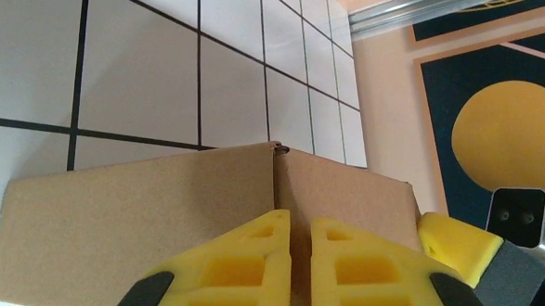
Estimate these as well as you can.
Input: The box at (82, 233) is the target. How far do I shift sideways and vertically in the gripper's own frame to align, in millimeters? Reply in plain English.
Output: The sideways and vertical offset from the gripper's axis to the box at (82, 233) is 75 mm left and 28 mm down.
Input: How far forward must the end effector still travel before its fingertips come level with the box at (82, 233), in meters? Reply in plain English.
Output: The gripper's remaining advance to be level with the box at (82, 233) is 0.026 m.
